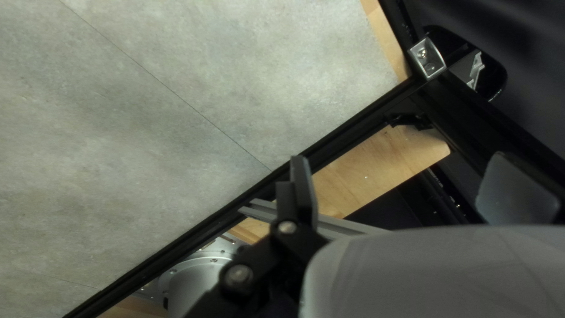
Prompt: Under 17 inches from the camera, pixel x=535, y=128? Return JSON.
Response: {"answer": false}

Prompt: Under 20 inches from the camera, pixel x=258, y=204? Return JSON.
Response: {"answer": true}

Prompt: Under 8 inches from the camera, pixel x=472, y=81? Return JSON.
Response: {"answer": false}

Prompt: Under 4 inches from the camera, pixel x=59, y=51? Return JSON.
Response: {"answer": false}

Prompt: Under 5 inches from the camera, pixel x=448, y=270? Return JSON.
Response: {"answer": true}

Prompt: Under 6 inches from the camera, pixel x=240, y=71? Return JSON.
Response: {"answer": false}

